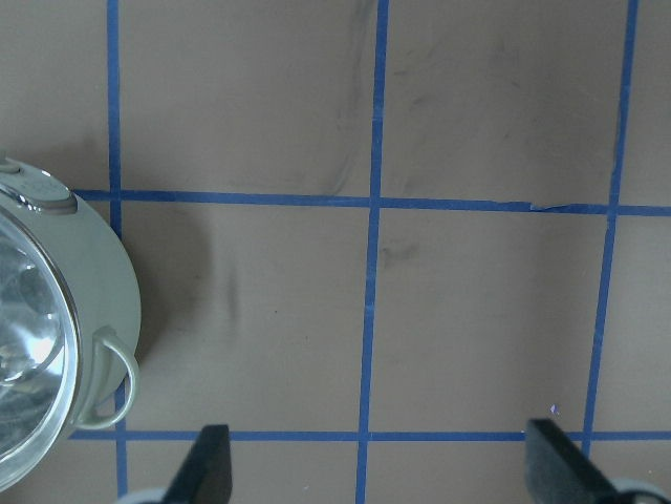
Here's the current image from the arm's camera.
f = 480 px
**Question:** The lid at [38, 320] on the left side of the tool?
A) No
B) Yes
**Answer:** B)

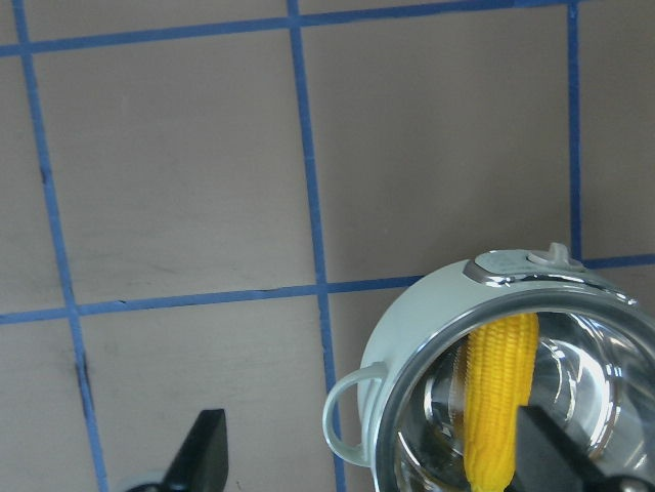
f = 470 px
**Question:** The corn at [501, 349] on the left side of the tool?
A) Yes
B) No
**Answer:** B)

